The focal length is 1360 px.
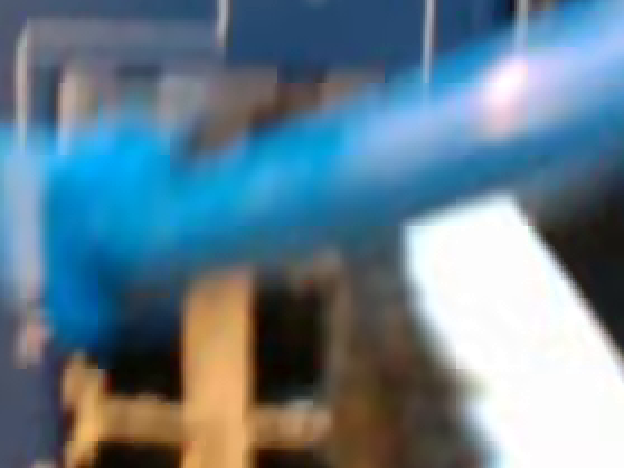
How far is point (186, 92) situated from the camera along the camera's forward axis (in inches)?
4.09

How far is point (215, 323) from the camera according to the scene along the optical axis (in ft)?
0.36

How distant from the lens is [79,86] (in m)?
0.10

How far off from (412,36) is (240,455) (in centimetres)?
3.7

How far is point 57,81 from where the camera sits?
10.4 centimetres

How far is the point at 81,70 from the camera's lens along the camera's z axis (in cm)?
10.4

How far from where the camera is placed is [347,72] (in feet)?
0.34

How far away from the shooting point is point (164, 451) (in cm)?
11.5

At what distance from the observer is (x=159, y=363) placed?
0.11 meters

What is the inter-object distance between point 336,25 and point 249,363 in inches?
1.12

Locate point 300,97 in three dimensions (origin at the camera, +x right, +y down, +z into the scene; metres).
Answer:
(-0.001, -0.010, 0.104)

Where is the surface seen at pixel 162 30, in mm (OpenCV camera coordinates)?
(-11, -15, 102)

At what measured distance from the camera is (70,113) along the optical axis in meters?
0.10

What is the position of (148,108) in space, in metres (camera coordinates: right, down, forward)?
(-0.013, -0.010, 0.105)
